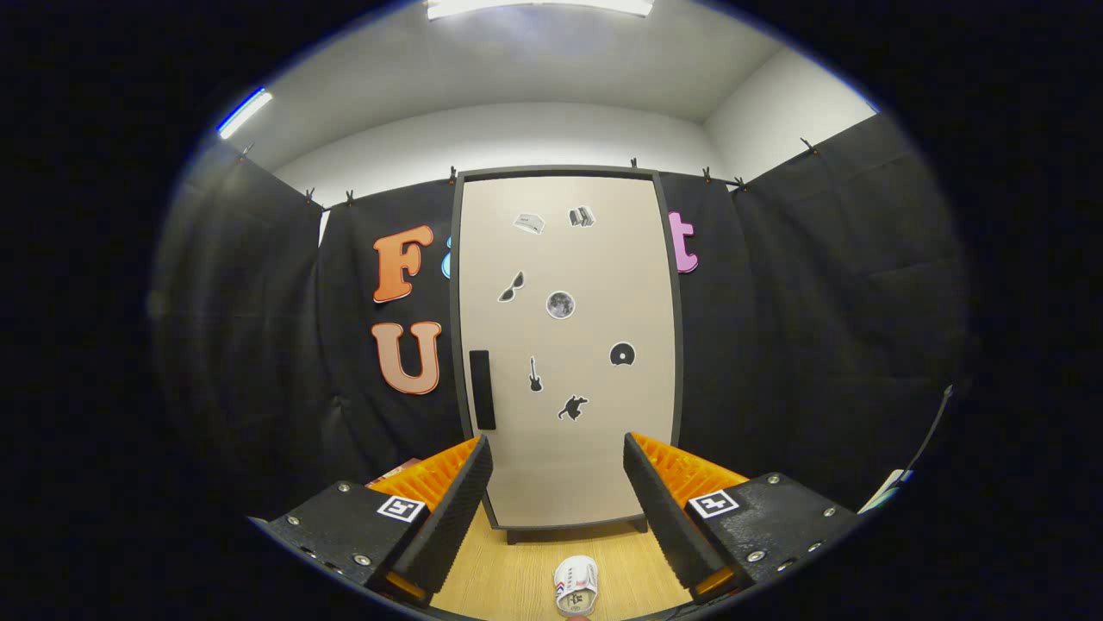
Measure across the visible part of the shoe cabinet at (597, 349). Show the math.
Actual size ≈ 36.3 cm
Opposite edges: (457, 346), (681, 351)
Size in the image = √((681 − 457)² + (351 − 346)²) = 224 px
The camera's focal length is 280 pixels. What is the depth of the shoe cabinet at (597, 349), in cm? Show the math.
Distance = focal length × actual size ÷ size in the image = 280 × 36.3 ÷ 224 = 45.4 cm
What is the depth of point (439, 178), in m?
1.05
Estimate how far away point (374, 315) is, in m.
0.91
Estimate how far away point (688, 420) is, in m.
0.98
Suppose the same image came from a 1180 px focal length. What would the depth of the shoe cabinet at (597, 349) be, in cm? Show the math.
Distance = focal length × actual size ÷ size in the image = 1180 × 36.3 ÷ 224 = 191.2 cm
